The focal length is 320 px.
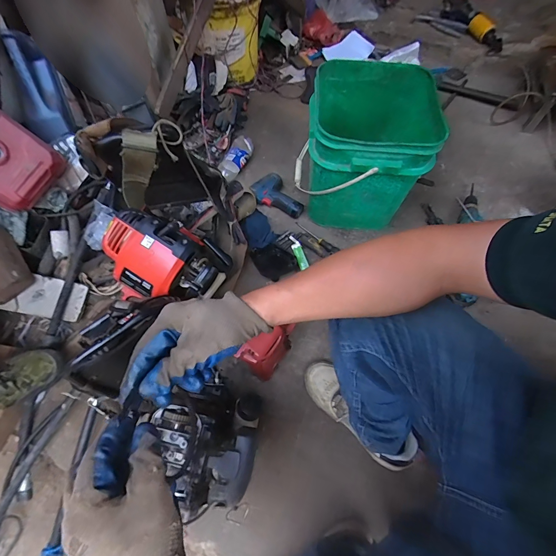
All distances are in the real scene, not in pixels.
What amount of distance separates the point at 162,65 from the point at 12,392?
1.00 m

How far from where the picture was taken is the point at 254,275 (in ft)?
2.95

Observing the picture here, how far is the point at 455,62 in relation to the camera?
1431mm

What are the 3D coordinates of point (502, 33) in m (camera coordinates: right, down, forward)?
(0.951, -1.038, 1.342)

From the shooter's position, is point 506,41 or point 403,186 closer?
point 403,186

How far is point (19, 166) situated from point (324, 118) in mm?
784

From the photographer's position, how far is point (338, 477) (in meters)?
0.69

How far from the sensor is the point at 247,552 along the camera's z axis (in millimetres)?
631

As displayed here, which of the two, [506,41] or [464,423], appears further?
[506,41]

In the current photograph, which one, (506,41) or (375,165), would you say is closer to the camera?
(375,165)

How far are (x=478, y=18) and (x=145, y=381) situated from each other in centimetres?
189.3

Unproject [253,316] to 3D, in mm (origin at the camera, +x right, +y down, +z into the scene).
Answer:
(-25, 40, 323)

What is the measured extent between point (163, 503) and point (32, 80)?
1107 millimetres

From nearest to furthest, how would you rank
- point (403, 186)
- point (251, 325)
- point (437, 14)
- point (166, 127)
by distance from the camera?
1. point (251, 325)
2. point (166, 127)
3. point (403, 186)
4. point (437, 14)

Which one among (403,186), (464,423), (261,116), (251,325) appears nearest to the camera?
(251,325)

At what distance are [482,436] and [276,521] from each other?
492mm

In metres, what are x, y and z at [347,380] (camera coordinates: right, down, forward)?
(0.121, 0.181, 0.555)

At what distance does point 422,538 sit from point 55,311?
85.3cm

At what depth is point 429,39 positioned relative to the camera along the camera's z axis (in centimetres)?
145.0

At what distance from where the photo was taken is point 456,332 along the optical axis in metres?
0.41

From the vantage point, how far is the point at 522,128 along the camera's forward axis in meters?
1.19

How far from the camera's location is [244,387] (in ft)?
2.53

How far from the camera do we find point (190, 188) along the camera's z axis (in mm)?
805
